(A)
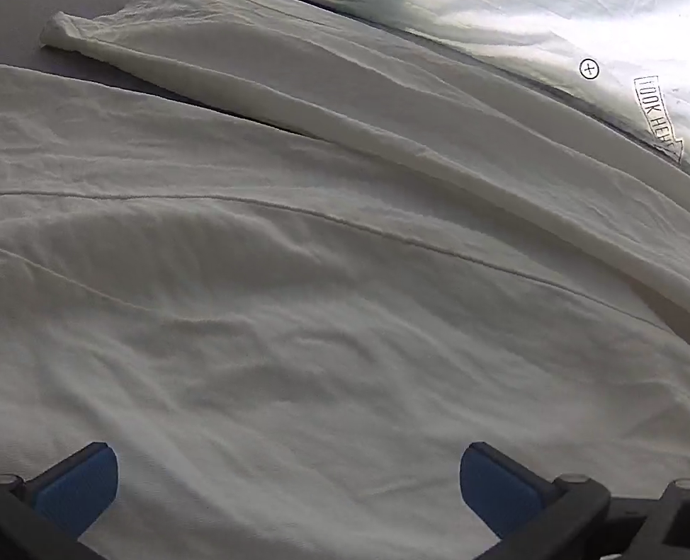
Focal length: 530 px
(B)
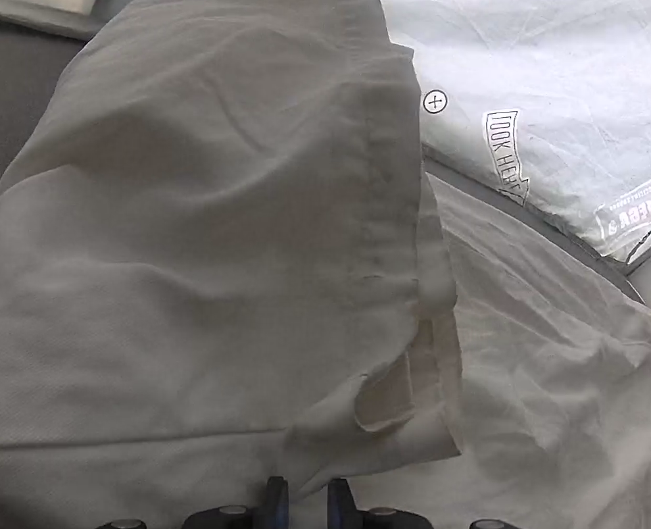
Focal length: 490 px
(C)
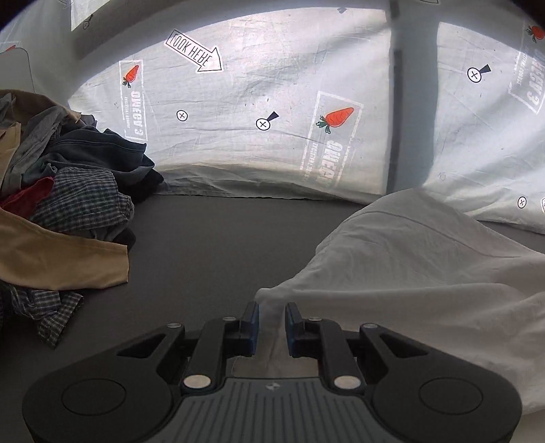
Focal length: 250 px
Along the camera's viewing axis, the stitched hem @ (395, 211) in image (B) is 15 centimeters out.
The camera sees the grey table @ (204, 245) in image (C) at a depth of 39 centimeters.
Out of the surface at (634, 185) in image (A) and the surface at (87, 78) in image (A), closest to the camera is the surface at (87, 78) in image (A).
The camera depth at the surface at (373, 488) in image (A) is 18 centimeters.
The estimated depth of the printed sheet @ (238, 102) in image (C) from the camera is 43 centimeters.
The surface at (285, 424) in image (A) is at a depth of 19 centimeters.
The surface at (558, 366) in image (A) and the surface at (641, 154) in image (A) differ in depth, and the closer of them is the surface at (558, 366) in image (A).
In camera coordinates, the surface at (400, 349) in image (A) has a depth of 23 centimeters.
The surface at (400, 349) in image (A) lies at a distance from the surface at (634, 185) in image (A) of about 34 centimeters.
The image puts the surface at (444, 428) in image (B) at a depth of 14 centimeters.
